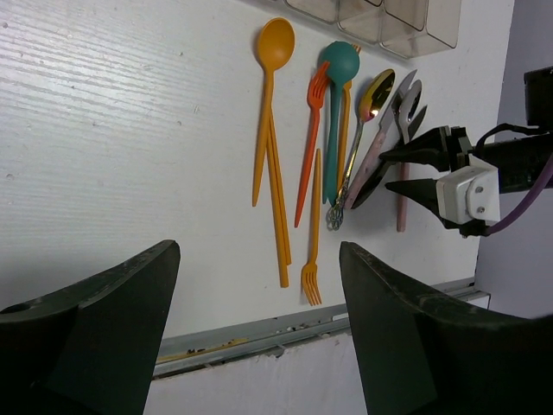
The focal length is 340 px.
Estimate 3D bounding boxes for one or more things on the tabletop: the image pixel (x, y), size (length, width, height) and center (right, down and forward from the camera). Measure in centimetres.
- gold spoon: [276, 41]; [17.1, 3.5, 1.7]; [-1.5, -9.1, 32.1] cm
- teal spoon: [343, 60]; [17.3, 3.2, 2.9]; [6.9, -9.1, 38.1] cm

